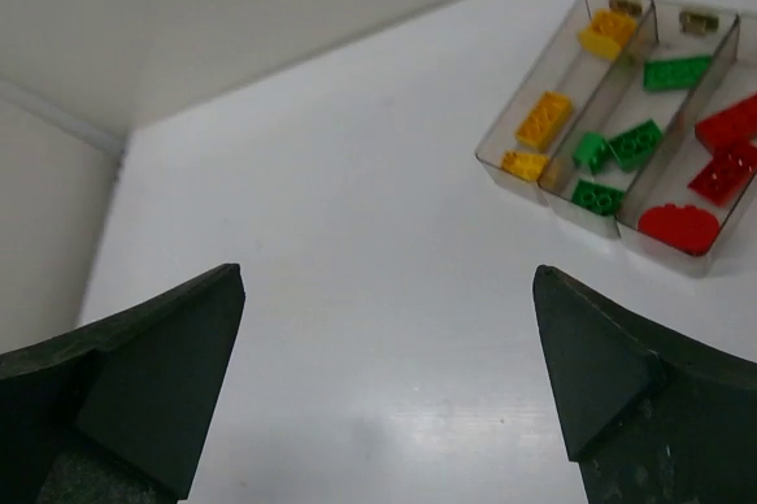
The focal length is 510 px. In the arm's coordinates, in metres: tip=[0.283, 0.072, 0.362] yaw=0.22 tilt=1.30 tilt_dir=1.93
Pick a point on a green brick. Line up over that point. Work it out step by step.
Green brick: at (600, 199)
Spot straight below the gripper: (586, 378)
Offset right in the image ≈ 0.035 m
Offset up in the image ≈ 0.159 m
Image right, in the arm's axes = (cos(yaw), sin(yaw)) = (cos(0.22), sin(0.22)) = (0.976, 0.218)
Image up, in the arm's axes = (-sin(yaw), cos(yaw)) = (-0.218, 0.976)
Move = offset right · image right + offset up · image up = 0.035 · (0.976, 0.218) + 0.159 · (-0.218, 0.976) = (-0.001, 0.163) m
Target = tip + move = (0.283, 0.072) + (-0.001, 0.163) = (0.282, 0.235) m
Length of the move = √((-0.001)² + 0.163²) = 0.163 m
Already lined up (within 0.02 m)? 0.163 ≥ 0.02, so no
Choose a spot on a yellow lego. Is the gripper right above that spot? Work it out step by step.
Yellow lego: at (548, 114)
Spot straight below the gripper: (586, 378)
Offset right in the image ≈ -0.005 m
Offset up in the image ≈ 0.270 m
Image right, in the arm's axes = (cos(yaw), sin(yaw)) = (cos(0.22), sin(0.22)) = (0.976, 0.218)
Image up, in the arm's axes = (-sin(yaw), cos(yaw)) = (-0.218, 0.976)
Move = offset right · image right + offset up · image up = -0.005 · (0.976, 0.218) + 0.270 · (-0.218, 0.976) = (-0.064, 0.262) m
Target = tip + move = (0.283, 0.072) + (-0.064, 0.262) = (0.219, 0.334) m
Length of the move = √((-0.064)² + 0.262²) = 0.270 m
Lined up (within 0.02 m)? 0.270 ≥ 0.02, so no
